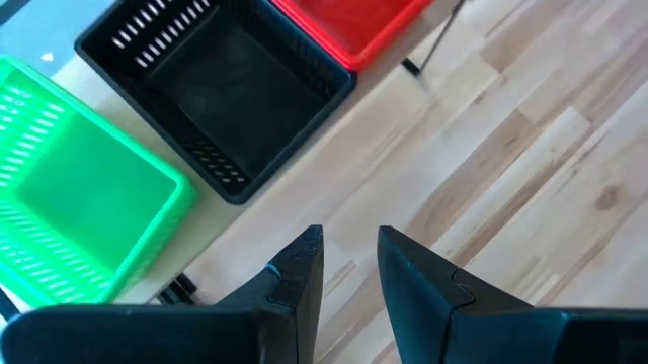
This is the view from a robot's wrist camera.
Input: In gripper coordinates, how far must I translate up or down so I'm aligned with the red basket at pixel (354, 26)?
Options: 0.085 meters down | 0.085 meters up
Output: 0.085 meters up
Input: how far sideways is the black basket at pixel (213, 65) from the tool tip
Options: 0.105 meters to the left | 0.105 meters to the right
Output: 0.105 meters to the left
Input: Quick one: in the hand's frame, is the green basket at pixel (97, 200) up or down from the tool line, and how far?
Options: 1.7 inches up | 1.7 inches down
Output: 1.7 inches down
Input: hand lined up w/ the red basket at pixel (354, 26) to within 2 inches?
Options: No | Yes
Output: No
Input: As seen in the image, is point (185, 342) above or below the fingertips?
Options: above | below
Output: below
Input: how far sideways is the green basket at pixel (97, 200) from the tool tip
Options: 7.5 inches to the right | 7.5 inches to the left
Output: 7.5 inches to the left
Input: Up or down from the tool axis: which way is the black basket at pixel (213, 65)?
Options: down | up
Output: up
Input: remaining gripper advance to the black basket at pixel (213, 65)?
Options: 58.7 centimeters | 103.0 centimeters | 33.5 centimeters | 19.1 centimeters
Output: 19.1 centimeters
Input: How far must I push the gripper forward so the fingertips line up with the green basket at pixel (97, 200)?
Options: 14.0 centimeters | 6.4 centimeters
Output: 14.0 centimeters
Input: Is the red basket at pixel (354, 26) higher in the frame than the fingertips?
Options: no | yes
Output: yes
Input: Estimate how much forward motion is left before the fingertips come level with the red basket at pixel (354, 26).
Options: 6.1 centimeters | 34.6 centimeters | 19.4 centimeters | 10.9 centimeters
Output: 19.4 centimeters
